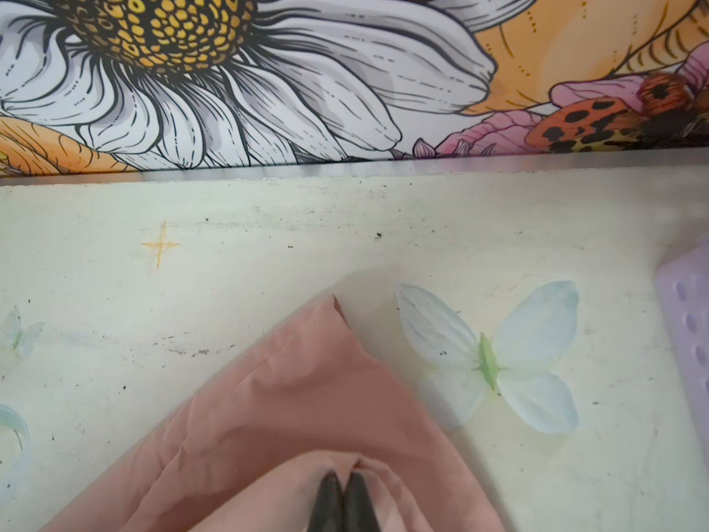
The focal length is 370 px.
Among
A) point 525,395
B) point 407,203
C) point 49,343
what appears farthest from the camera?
point 49,343

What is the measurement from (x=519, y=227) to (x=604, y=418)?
4.30 inches

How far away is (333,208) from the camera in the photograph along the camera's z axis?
26.3cm

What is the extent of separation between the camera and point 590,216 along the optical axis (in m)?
0.23

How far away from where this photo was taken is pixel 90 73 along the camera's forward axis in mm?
212

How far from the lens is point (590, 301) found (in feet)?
0.71

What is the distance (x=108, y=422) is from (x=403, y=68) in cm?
29.9

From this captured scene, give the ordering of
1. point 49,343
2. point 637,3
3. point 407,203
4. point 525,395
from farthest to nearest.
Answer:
point 49,343, point 407,203, point 525,395, point 637,3

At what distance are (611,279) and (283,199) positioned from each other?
0.21m

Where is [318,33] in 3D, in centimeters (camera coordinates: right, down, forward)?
(-1.7, -10.1, 17.7)

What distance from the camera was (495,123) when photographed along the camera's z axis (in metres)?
0.23

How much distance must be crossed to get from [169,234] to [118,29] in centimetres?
14.0

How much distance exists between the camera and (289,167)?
0.29 meters

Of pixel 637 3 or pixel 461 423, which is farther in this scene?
pixel 461 423

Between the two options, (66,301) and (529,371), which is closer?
(529,371)

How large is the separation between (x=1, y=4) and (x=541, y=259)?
30.3 cm

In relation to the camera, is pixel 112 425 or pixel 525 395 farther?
pixel 112 425

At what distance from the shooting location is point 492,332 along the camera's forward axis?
22.3cm

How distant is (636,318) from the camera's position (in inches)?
8.23

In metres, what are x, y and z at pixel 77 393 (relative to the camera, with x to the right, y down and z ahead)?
(-0.216, 0.093, 0.275)

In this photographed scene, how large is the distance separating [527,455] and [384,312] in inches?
4.32

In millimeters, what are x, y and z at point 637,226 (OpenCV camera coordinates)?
(163, -21, 219)

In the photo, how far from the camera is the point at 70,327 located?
0.29 m
